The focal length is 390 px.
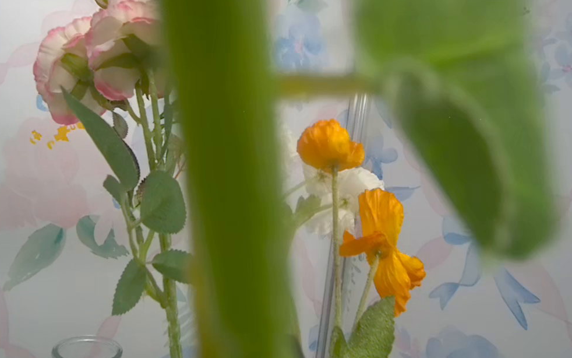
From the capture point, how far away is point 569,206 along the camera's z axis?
0.596m

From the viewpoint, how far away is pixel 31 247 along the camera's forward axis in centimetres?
51.3

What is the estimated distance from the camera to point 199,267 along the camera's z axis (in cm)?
8.5

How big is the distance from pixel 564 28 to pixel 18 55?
793mm

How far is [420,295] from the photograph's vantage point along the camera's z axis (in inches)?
30.05

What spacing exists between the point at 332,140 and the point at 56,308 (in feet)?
1.621

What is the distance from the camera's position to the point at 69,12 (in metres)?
0.508

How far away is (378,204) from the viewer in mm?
262

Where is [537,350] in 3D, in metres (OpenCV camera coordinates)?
(0.368, 0.231, 0.619)

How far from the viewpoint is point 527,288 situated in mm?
632

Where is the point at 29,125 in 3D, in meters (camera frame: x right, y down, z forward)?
(-0.336, -0.066, 0.495)

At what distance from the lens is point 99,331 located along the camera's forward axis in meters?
0.584

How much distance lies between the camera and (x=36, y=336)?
0.530 meters

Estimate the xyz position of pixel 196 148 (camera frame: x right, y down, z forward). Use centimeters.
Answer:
(-1.8, -0.6, 7.8)
